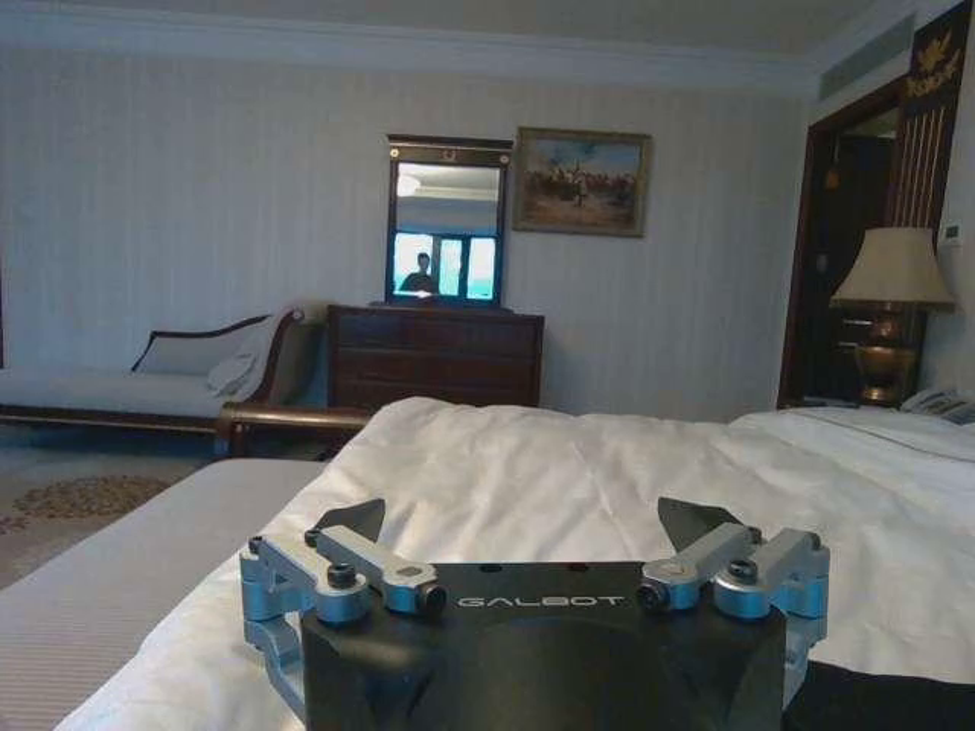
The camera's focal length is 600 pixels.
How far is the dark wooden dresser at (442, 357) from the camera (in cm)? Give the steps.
Real size ≈ 112.4 cm
Opposite edges: (329, 357), (540, 357)
Size in pixels = 540 − 329 = 211 px
Distance from the camera = focal length × real size ÷ size in pixels = 600 × 112.4 ÷ 211 = 319.6 cm
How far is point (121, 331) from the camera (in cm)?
364.8
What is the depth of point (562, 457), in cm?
117.9
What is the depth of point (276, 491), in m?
1.440
